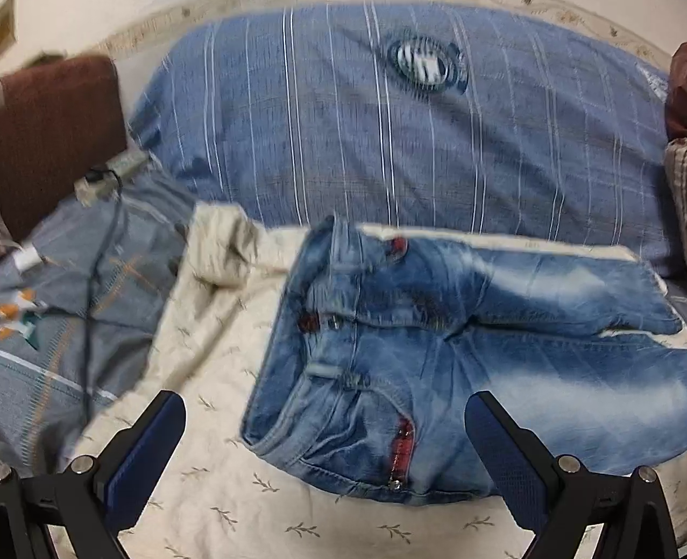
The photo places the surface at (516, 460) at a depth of 72 millimeters.
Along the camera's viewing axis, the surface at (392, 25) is 447 millimeters out.
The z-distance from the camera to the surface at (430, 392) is 261 millimeters.
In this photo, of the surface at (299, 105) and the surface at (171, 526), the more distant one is the surface at (299, 105).
